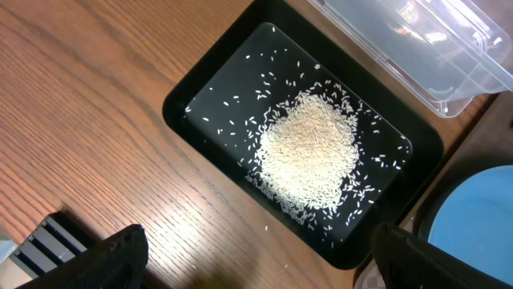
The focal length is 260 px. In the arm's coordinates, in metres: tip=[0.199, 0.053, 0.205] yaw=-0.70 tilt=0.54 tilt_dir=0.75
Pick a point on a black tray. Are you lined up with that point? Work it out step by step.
Black tray: pixel (269, 29)
Spot straight below the gripper: (245, 187)
Gap right in the picture ≈ 0.028 m
Gap up in the picture ≈ 0.193 m
Picture right, in the arm's axes = (cos(yaw), sin(yaw)) = (cos(-0.70), sin(-0.70)) = (0.765, -0.644)
Picture up, in the arm's axes = (-sin(yaw), cos(yaw)) = (0.644, 0.765)
Move = gap right × picture right + gap up × picture up = 0.028 × (0.765, -0.644) + 0.193 × (0.644, 0.765) = (0.146, 0.130) m
New position = tip + move = (0.199, 0.053) + (0.146, 0.130) = (0.345, 0.183) m
Length of the move = √(0.146² + 0.130²) = 0.195 m
Lined up (within 0.02 m)? 0.195 ≥ 0.02, so no
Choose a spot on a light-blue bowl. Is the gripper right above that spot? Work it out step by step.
Light-blue bowl: pixel (470, 233)
Spot straight below the gripper: (245, 187)
Gap right in the picture ≈ 0.277 m
Gap up in the picture ≈ -0.056 m
Picture right, in the arm's axes = (cos(yaw), sin(yaw)) = (cos(-0.70), sin(-0.70)) = (0.765, -0.644)
Picture up, in the arm's axes = (-sin(yaw), cos(yaw)) = (0.644, 0.765)
Move = gap right × picture right + gap up × picture up = 0.277 × (0.765, -0.644) + (-0.056) × (0.644, 0.765) = (0.176, -0.221) m
New position = tip + move = (0.199, 0.053) + (0.176, -0.221) = (0.375, -0.168) m
Length of the move = √(0.176² + (-0.221)²) = 0.283 m
Lined up (within 0.02 m)? 0.283 ≥ 0.02, so no
